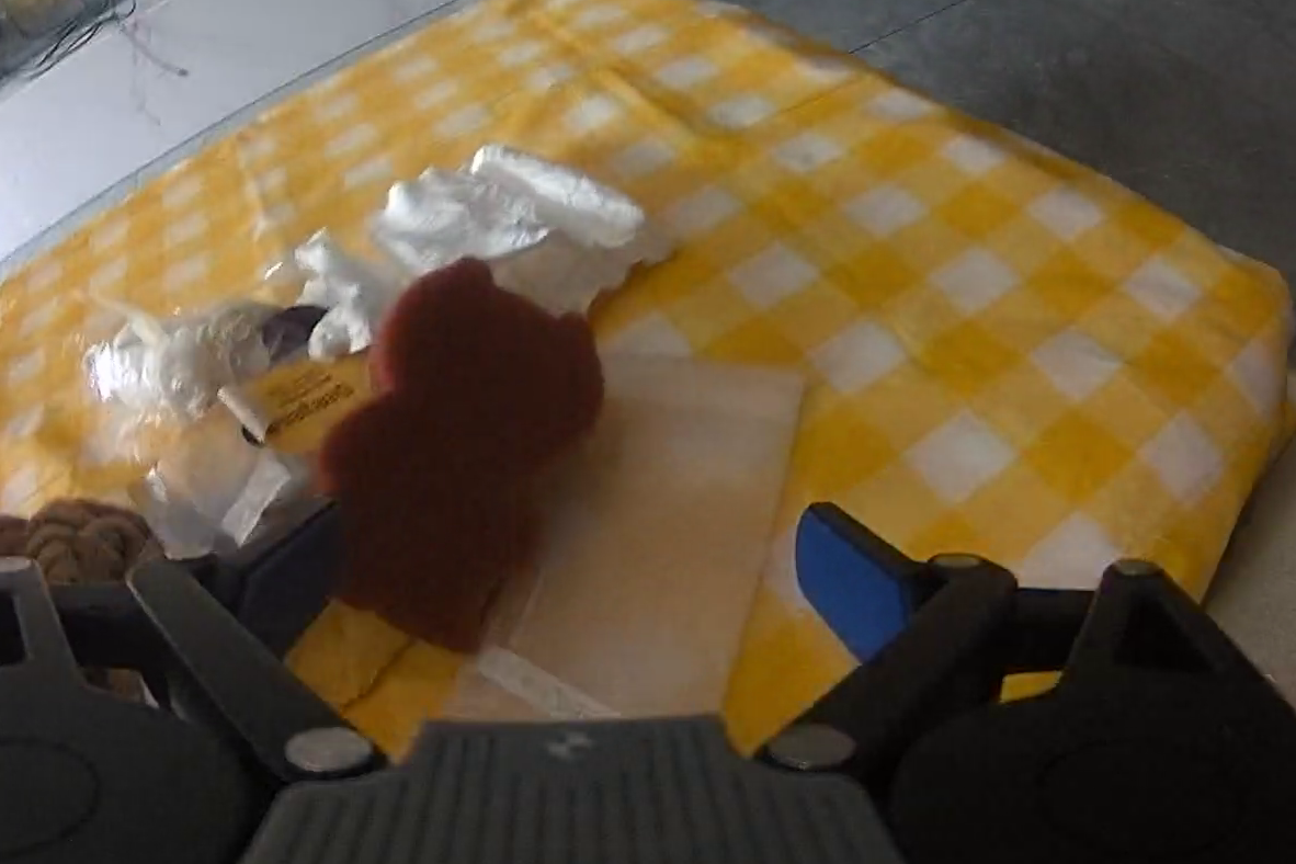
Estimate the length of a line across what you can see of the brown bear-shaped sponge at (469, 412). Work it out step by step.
Physical size ≈ 10.8 cm
Opposite edges: (370, 612), (527, 298)
Apparent size = √((527 − 370)² + (612 − 298)²) = 351 px
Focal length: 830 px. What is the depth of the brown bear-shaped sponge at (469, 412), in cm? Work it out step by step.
Distance = focal length × physical size / apparent size = 830 × 10.8 / 351 = 25.5 cm
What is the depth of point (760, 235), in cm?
34.0
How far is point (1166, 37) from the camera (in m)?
1.02
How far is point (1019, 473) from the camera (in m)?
0.23
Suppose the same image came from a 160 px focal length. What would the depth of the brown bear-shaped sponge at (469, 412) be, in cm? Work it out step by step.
Distance = focal length × physical size / apparent size = 160 × 10.8 / 351 = 4.9 cm
